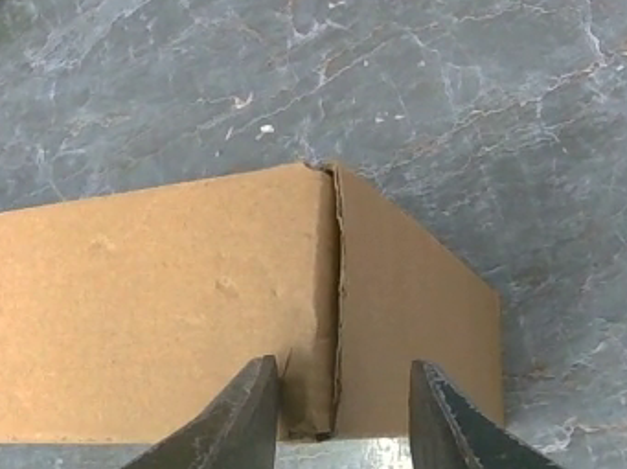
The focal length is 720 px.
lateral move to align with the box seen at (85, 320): left: 6.3 centimeters
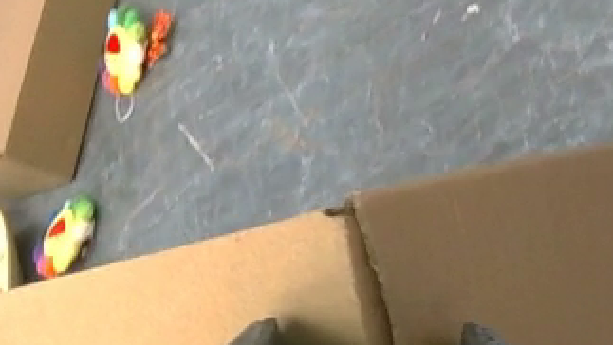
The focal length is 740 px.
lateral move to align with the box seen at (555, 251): right: 4.9 centimeters
